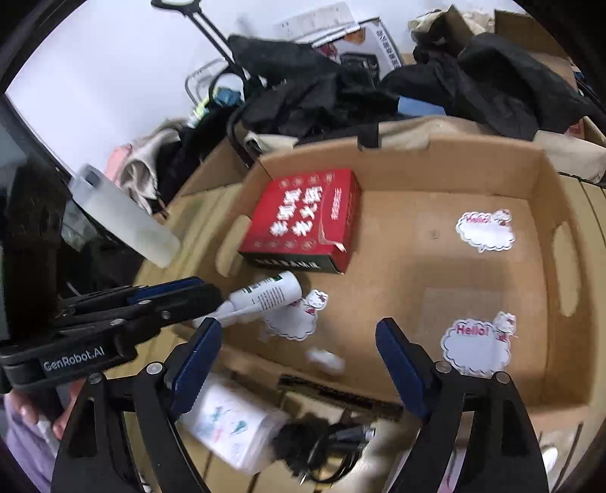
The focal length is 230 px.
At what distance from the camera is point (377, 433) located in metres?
0.127

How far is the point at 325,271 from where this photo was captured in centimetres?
20.9

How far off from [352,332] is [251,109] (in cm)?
45.1

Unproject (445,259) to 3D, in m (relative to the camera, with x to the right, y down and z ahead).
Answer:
(0.124, 0.002, 0.170)

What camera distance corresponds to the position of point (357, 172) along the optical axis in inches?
8.80

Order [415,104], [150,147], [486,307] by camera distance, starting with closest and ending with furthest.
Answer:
1. [486,307]
2. [415,104]
3. [150,147]

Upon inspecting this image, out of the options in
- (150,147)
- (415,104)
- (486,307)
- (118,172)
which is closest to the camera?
(486,307)

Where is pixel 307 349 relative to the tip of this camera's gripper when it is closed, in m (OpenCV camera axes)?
(0.006, 0.041, 0.057)

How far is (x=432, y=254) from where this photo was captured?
0.177 metres

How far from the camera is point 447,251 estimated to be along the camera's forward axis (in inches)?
6.77

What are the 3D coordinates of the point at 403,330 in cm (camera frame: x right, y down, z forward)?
(8.0, 5.6, 16.0)

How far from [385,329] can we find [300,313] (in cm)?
11.6

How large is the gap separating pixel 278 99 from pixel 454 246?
0.410 metres

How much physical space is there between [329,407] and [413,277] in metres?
0.125

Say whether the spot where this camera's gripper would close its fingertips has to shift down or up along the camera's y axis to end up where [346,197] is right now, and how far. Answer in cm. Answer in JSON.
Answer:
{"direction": "up", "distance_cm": 9.1}

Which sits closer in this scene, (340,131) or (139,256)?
(340,131)

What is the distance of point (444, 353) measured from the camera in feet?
0.444

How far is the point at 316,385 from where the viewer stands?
11.8 cm

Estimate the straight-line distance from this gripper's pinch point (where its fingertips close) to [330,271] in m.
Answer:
0.084

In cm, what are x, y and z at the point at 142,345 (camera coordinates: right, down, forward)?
(-25.1, 14.2, 29.4)

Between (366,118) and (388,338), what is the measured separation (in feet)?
1.217

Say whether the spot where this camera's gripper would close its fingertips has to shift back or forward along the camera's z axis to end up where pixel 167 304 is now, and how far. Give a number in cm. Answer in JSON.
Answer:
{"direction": "back", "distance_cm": 2.0}

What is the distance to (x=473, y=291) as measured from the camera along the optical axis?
0.477ft

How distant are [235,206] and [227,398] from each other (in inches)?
7.27

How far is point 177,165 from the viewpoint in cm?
49.9

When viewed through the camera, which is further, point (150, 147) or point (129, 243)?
point (150, 147)

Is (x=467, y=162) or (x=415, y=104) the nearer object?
(x=467, y=162)
